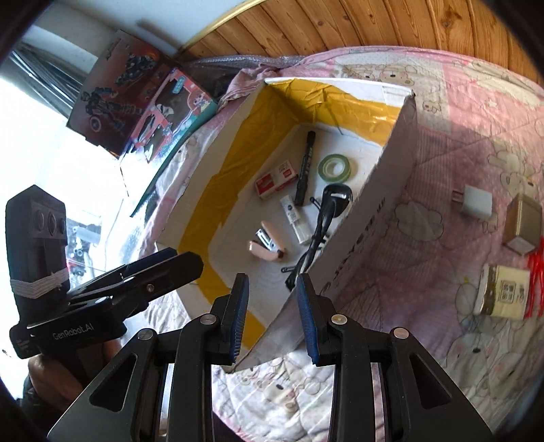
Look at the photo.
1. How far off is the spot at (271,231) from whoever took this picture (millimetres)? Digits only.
293
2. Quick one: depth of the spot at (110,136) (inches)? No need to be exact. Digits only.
24
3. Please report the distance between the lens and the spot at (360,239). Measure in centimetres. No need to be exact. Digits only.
17
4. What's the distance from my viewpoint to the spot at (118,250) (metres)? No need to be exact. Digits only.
0.67
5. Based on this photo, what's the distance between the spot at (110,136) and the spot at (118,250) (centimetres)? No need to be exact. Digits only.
46
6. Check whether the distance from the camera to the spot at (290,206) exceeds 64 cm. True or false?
false
